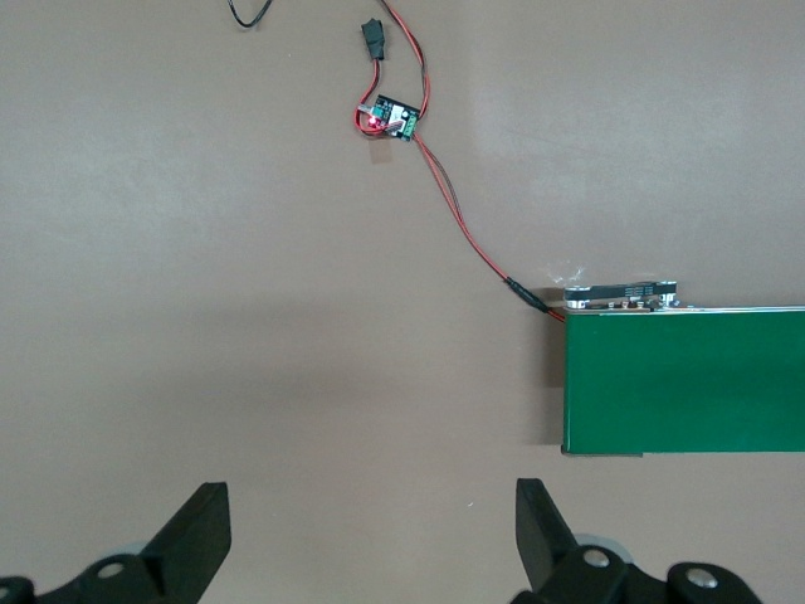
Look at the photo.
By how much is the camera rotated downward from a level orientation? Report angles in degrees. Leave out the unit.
80

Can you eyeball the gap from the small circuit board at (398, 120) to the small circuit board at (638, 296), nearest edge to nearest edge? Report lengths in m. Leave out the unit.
0.226

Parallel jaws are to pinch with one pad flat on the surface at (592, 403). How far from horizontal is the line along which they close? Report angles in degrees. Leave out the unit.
87

